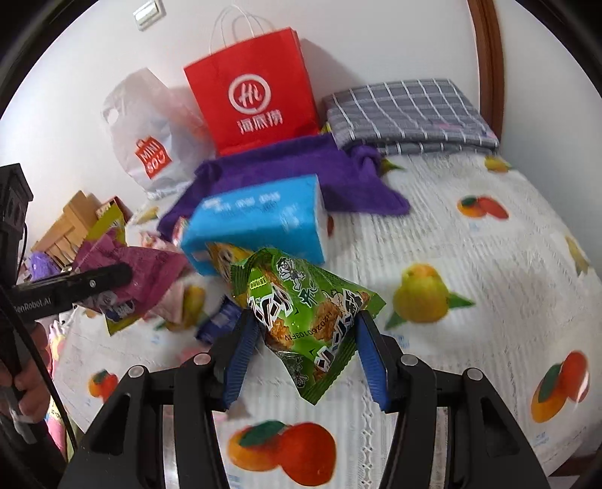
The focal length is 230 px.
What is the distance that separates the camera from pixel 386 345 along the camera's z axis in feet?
0.28

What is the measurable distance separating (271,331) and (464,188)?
1.069 ft

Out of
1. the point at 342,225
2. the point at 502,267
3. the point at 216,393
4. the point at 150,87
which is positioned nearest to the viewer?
the point at 216,393

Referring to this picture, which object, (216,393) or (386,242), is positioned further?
(386,242)

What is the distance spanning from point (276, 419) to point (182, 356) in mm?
113

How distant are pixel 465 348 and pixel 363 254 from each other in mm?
135

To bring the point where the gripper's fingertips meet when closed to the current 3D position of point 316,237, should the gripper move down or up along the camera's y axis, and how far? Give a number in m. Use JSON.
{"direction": "up", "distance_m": 0.053}

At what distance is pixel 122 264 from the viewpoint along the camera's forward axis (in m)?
0.14

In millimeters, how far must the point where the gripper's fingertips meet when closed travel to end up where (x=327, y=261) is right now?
114

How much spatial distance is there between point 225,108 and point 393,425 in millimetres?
541

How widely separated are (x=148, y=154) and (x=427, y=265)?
590mm

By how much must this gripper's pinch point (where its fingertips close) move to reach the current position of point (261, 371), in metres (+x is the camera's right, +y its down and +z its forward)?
(-0.037, 0.057, 0.040)

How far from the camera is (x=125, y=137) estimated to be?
1.187ft

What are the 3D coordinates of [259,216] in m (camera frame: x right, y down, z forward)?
(-0.044, -0.038, 0.217)

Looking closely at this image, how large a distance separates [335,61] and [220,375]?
58.9 centimetres

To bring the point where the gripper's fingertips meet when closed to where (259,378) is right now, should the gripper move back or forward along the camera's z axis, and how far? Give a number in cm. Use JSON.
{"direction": "forward", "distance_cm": 3.6}

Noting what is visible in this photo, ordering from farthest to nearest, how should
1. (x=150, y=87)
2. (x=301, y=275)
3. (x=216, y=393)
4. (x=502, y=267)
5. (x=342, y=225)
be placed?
(x=150, y=87), (x=342, y=225), (x=502, y=267), (x=301, y=275), (x=216, y=393)

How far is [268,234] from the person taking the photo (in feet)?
0.70

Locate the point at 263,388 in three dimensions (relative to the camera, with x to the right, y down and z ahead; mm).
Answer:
(-33, 104, 160)

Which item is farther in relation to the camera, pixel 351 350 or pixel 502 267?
pixel 502 267

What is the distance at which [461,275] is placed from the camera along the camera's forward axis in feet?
0.60

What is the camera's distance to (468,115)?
0.34 meters

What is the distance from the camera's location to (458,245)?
20.8 cm

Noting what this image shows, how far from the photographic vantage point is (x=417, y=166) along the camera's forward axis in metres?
0.33

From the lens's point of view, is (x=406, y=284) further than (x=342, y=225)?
No

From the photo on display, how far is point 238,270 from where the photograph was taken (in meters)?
0.12

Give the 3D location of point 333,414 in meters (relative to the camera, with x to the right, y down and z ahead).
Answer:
(0.020, 0.113, 0.136)
